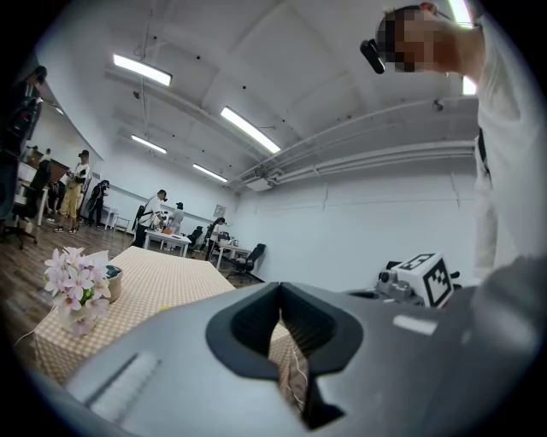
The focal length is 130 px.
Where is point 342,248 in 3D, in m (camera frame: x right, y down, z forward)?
(1.197, 0.568, 2.129)

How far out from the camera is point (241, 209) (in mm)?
5127

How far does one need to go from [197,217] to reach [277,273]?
3.781 metres

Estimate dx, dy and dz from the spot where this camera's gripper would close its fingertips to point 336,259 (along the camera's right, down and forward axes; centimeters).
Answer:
(109.0, 72.0, 203.2)

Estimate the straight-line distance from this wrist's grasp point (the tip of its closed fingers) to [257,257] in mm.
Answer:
3348

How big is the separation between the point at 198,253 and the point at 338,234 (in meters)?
4.466

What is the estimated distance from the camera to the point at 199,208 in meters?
4.616

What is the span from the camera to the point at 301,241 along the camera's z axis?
9.135ft

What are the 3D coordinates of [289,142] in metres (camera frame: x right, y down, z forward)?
(0.338, -1.849, 2.917)

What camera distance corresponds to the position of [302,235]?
9.207 ft

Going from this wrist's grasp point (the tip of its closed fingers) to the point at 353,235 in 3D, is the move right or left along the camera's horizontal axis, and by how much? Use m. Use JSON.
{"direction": "right", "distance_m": 1.365}

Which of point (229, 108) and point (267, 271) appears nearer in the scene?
point (229, 108)

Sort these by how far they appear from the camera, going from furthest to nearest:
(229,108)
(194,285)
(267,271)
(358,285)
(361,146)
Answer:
(267,271), (361,146), (358,285), (229,108), (194,285)

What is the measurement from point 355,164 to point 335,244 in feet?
4.939

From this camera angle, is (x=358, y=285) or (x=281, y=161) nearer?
(x=358, y=285)

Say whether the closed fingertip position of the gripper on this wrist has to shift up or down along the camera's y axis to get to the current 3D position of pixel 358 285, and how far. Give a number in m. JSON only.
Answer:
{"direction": "down", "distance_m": 1.058}

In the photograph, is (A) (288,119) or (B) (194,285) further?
(A) (288,119)

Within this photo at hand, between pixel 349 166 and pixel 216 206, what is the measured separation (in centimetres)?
485.3

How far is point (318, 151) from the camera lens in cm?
267.3

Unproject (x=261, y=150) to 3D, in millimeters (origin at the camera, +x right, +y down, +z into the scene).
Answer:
(-353, -1729, 3093)

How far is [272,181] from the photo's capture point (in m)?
3.526

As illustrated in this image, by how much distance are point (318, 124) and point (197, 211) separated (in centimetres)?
487.3

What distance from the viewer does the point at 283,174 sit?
3.104m

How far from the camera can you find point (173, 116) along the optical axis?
2.228 metres

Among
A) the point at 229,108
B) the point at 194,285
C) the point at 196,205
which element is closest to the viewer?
the point at 194,285

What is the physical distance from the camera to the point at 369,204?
6.578ft

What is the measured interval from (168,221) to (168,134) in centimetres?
273.8
